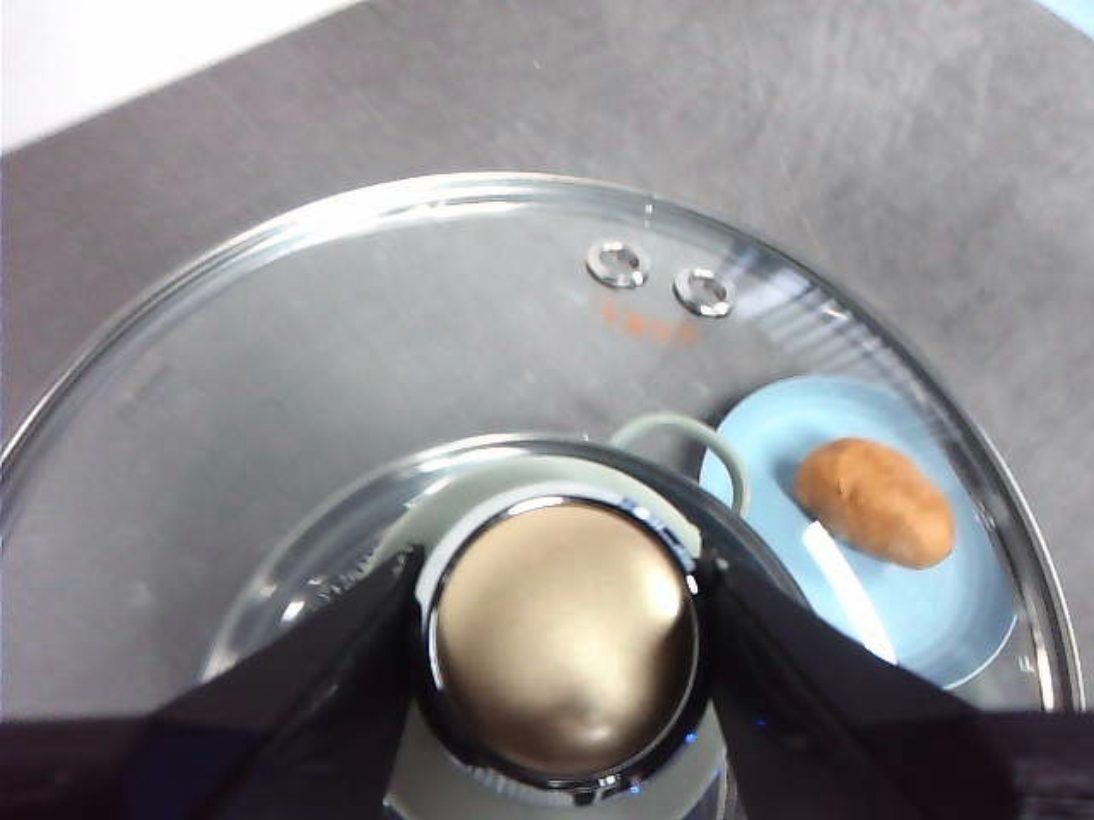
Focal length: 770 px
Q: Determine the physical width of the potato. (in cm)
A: 6.0 cm
